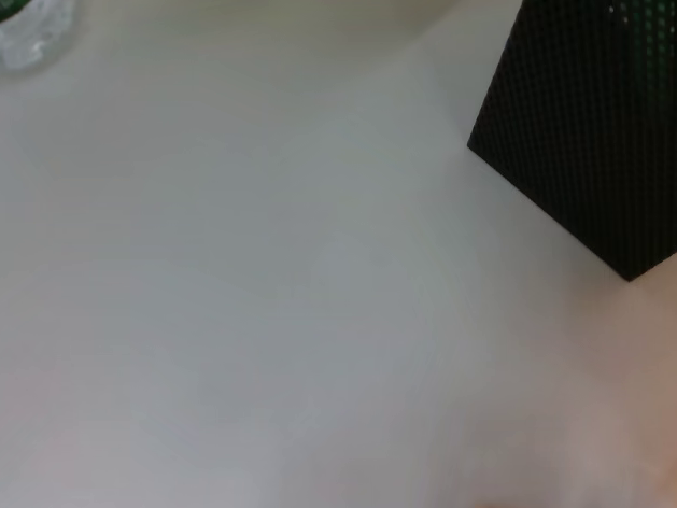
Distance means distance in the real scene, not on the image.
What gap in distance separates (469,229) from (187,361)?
0.10 meters

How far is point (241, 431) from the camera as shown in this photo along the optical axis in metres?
0.20

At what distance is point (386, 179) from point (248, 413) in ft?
0.29

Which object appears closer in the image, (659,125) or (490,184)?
(659,125)

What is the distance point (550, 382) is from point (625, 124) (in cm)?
8.3

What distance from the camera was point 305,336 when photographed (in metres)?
0.21

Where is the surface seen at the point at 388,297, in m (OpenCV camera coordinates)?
(0.016, 0.014, 0.210)

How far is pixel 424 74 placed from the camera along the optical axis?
0.773 ft

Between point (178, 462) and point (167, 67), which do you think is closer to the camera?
point (178, 462)

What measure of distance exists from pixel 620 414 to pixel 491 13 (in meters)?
0.15

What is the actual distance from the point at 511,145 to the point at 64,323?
15.1cm

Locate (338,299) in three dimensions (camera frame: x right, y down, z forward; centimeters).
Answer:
(0.0, 1.5, 21.0)

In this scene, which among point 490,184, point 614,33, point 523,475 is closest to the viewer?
point 614,33

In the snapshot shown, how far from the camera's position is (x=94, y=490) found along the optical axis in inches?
7.58

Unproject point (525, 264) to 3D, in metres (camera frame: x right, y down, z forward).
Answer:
(0.061, 0.003, 0.213)

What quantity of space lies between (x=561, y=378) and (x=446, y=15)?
13.7cm

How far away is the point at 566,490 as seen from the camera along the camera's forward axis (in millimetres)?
192

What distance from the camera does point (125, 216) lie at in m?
0.22

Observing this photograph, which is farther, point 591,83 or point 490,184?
point 490,184

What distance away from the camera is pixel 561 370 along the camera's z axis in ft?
0.67

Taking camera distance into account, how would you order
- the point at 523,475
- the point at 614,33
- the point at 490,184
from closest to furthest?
the point at 614,33 → the point at 523,475 → the point at 490,184

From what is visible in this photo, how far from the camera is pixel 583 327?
0.21m

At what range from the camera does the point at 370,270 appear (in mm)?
213
